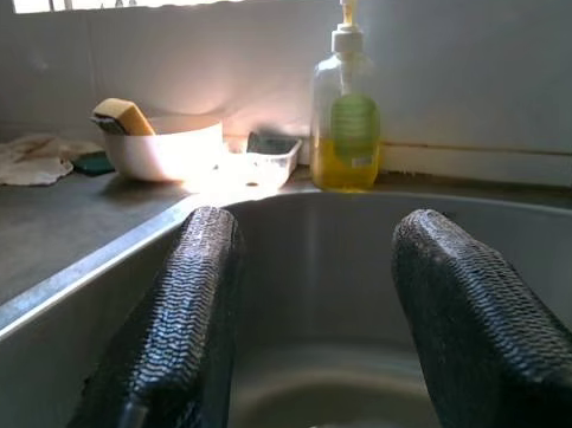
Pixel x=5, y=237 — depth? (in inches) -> 15.3 inches from the camera.
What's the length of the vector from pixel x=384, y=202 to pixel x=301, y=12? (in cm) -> 22.1 centimetres
